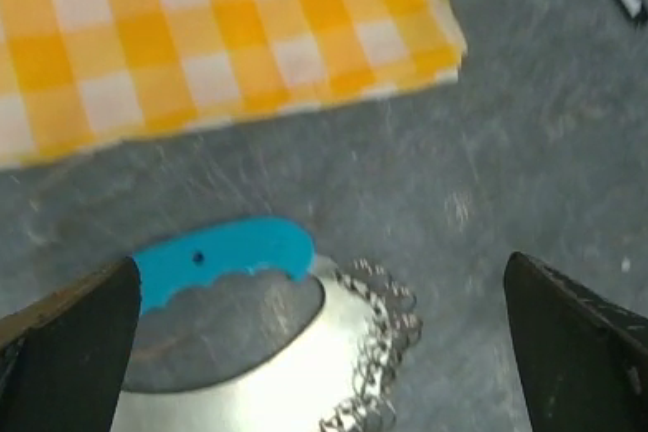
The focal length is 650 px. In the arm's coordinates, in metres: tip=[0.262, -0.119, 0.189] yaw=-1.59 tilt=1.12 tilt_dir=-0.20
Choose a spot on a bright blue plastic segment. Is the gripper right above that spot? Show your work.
Bright blue plastic segment: at (253, 244)
Where the gripper would land: (191, 294)
Error right in the image ≈ 0.030 m
Error up in the image ≈ 0.025 m
Image right, in the arm's axes = (cos(yaw), sin(yaw)) = (cos(-1.59), sin(-1.59)) = (-0.019, -1.000)
Image up, in the arm's axes = (-sin(yaw), cos(yaw)) = (1.000, -0.019)
Move = error right × image right + error up × image up = 0.030 × (-0.019, -1.000) + 0.025 × (1.000, -0.019) = (0.024, -0.030) m
Goal = tip + move = (0.262, -0.119) + (0.024, -0.030) = (0.286, -0.149) m
Length of the move = √(0.024² + (-0.030)²) = 0.038 m
Lined up (within 0.02 m)? 0.038 ≥ 0.02, so no
